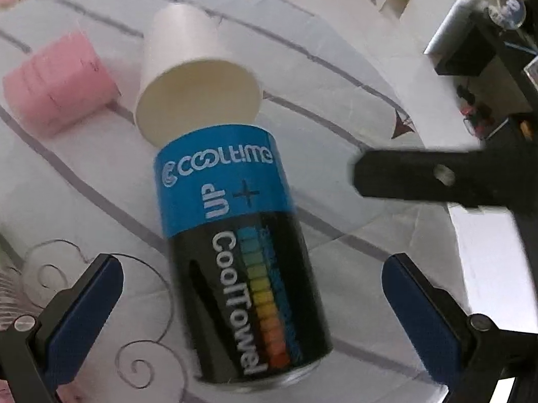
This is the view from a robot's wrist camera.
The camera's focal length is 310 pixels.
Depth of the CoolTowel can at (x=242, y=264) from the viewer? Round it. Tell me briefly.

The CoolTowel can at (x=242, y=264) is at a depth of 11 centimeters.

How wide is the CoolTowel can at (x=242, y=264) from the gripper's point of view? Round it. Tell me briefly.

Side to side, the width of the CoolTowel can at (x=242, y=264) is about 6 centimeters.

